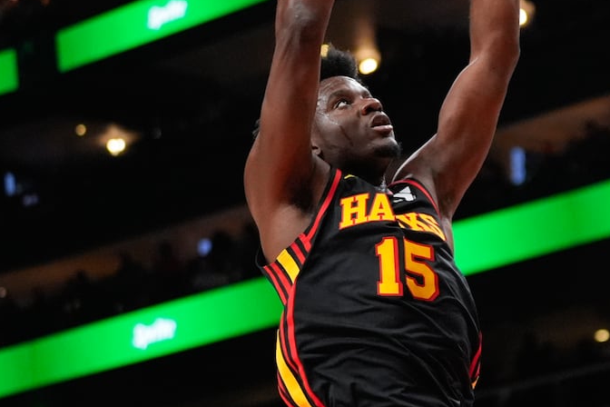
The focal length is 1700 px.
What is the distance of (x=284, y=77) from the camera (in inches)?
160

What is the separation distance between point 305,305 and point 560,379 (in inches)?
608

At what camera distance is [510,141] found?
84.5 feet

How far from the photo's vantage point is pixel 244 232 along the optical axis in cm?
2462

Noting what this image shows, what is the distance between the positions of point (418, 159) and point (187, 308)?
1878cm

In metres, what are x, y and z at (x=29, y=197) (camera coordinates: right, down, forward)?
(-4.26, -0.09, 26.34)

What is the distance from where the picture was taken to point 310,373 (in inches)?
160

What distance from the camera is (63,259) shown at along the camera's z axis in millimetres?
26971

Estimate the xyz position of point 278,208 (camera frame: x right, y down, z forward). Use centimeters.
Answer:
(-7, 1, 421)

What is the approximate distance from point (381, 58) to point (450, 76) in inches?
112

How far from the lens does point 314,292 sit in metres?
4.11

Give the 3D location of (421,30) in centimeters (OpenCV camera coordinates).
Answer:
(177, -262, 2576)

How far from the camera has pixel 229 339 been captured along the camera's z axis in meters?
22.9

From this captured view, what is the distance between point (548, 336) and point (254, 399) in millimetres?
5232

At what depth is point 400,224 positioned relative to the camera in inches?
165

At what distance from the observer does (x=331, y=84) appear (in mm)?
4490
